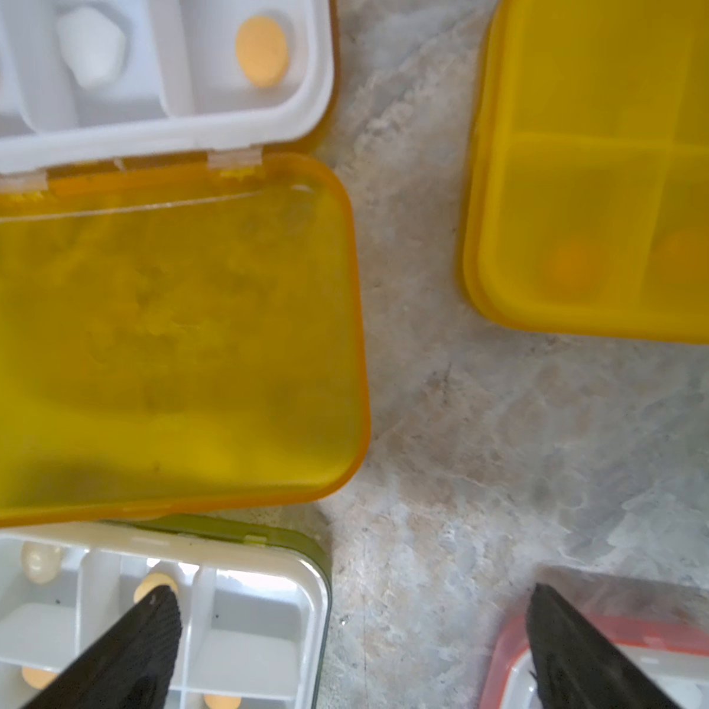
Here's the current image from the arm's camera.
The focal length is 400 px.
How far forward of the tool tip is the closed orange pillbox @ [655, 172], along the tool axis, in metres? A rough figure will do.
0.03 metres

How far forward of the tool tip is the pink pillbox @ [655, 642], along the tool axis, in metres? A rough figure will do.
0.01 metres

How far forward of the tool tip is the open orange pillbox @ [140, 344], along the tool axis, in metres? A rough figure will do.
0.04 metres

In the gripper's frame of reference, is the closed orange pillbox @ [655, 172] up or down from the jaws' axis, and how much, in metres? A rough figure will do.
up: 0.09 metres

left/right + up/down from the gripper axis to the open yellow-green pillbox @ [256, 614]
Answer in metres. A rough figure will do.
left: 0.03 metres, down: 0.03 metres

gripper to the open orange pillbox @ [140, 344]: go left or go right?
left

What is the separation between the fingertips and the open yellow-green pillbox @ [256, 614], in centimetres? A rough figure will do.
4 centimetres

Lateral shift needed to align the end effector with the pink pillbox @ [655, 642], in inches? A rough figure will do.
right: 4 inches

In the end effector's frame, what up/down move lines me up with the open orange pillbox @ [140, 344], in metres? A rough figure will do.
up: 0.05 metres

